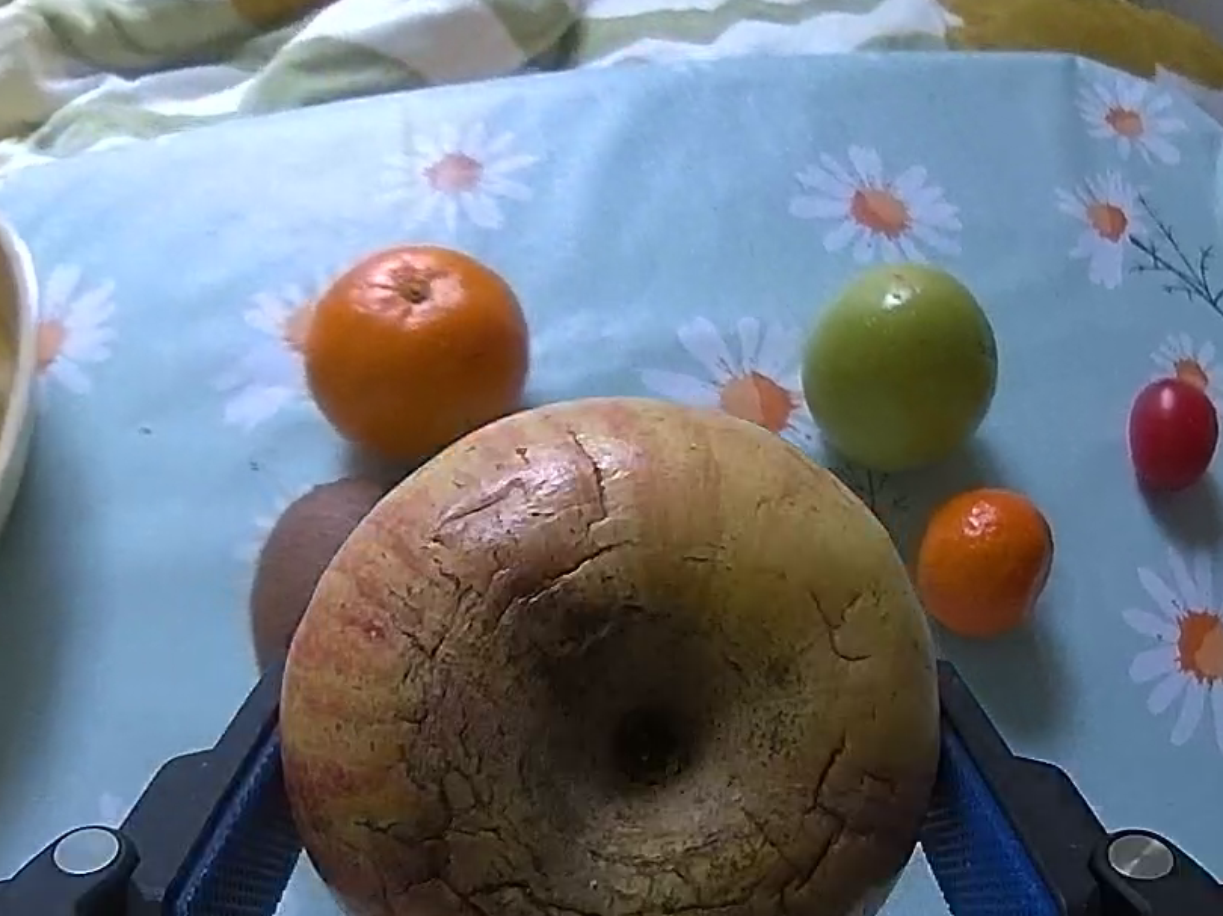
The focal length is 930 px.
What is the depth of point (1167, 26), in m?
0.528
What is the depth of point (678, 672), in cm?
8.2
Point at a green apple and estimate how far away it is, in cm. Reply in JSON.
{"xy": [905, 356], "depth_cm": 22.2}
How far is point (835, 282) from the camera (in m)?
0.292
